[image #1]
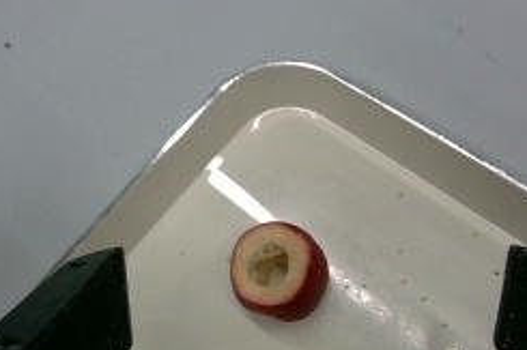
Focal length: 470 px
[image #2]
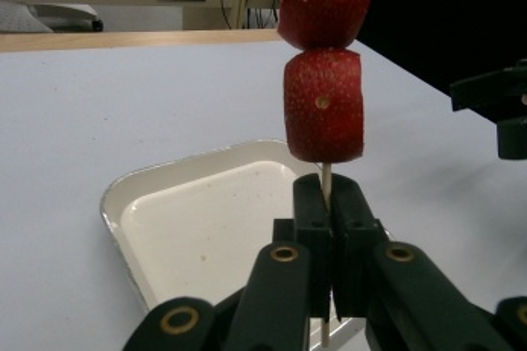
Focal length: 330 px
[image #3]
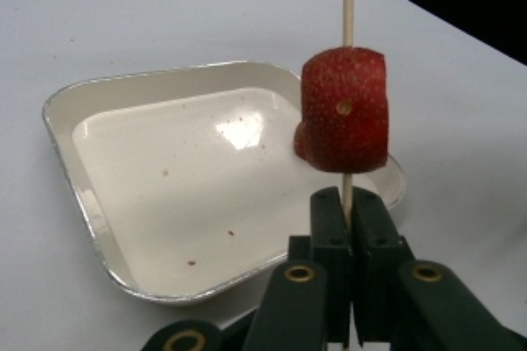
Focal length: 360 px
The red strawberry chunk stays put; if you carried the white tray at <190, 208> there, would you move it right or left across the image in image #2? Right
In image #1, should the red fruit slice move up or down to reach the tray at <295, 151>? Up
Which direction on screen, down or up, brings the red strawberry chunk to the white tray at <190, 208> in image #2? Down
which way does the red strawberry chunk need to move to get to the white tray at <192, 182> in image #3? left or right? Left
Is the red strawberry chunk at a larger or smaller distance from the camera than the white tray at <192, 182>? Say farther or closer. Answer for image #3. Closer
